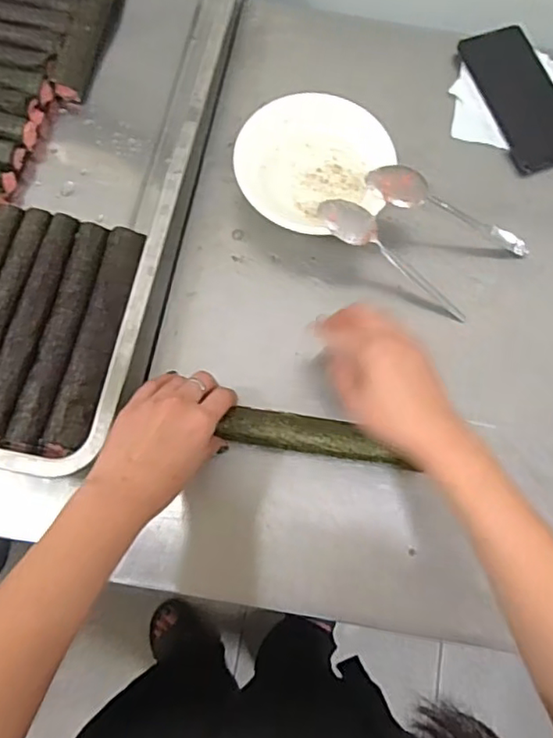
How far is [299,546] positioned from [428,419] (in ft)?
0.540

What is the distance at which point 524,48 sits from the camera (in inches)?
24.12

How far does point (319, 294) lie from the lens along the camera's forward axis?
55.2 centimetres

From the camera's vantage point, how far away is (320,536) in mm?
494

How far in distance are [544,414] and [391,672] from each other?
33.42 inches

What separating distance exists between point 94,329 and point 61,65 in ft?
0.918

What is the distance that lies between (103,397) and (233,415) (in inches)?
4.12

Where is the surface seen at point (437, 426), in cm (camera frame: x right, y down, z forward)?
(10.7, 3.8, 39.8)

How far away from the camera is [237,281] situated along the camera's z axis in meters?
0.553

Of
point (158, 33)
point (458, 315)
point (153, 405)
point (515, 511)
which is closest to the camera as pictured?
point (515, 511)

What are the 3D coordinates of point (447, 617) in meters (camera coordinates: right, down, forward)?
(0.134, 0.194, 0.477)

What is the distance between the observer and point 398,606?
19.01 inches

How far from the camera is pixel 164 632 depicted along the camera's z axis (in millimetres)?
1176

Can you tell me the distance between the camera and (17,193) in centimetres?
56.8

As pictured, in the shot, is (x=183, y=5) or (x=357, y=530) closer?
(x=357, y=530)

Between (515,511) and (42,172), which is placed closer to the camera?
(515,511)

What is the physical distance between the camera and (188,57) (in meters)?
0.613

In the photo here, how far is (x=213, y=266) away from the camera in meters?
0.556

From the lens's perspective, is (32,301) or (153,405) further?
(32,301)

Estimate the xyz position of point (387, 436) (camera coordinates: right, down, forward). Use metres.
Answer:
(0.076, 0.046, 0.409)

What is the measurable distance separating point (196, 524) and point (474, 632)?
0.763 feet

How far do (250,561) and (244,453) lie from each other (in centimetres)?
8.4

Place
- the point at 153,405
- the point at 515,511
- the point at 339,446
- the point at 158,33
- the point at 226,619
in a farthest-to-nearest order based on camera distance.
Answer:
the point at 226,619, the point at 158,33, the point at 339,446, the point at 153,405, the point at 515,511
